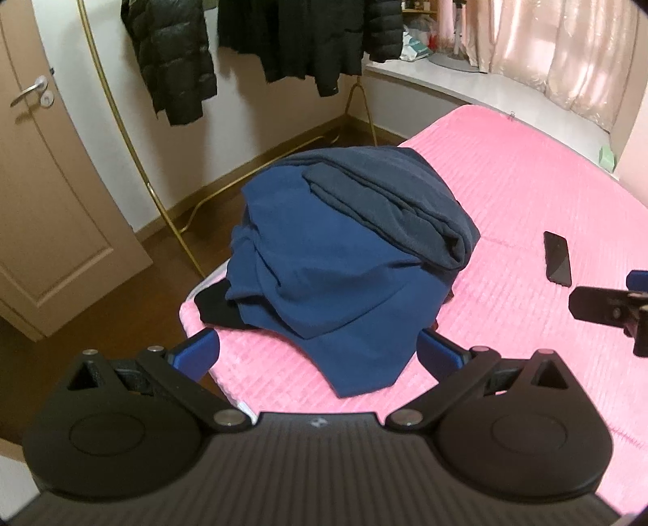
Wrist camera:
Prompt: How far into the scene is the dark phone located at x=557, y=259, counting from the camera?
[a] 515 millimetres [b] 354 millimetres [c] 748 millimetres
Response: a

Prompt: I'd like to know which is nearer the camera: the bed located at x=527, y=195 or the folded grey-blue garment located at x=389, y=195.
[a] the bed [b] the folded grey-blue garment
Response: b

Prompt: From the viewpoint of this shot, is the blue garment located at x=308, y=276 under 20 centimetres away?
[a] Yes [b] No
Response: b

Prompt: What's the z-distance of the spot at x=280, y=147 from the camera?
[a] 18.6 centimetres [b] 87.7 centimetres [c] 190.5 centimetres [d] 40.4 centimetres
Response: c

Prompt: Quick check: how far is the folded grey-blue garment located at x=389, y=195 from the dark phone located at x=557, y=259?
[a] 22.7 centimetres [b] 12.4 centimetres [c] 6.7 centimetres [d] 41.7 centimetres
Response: d

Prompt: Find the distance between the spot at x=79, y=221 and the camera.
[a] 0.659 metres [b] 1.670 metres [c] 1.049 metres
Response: c

